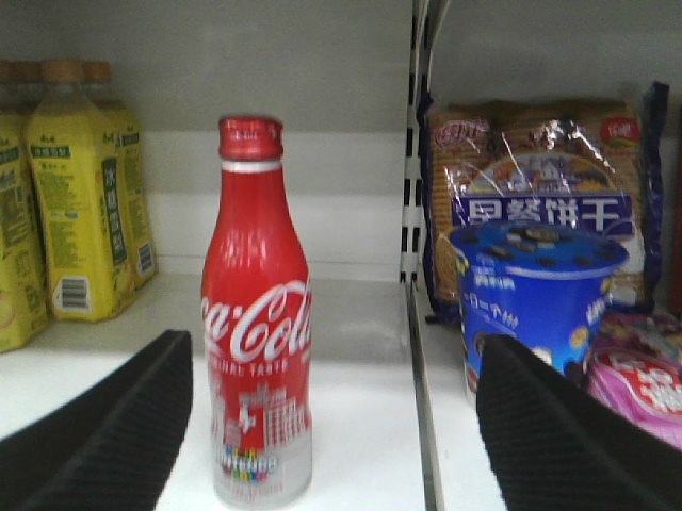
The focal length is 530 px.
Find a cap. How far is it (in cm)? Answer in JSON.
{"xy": [249, 137], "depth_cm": 22.0}
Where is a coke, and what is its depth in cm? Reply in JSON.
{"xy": [257, 284], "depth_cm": 22.6}
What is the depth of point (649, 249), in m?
0.433
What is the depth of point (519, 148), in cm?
42.5
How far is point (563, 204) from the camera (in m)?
0.420
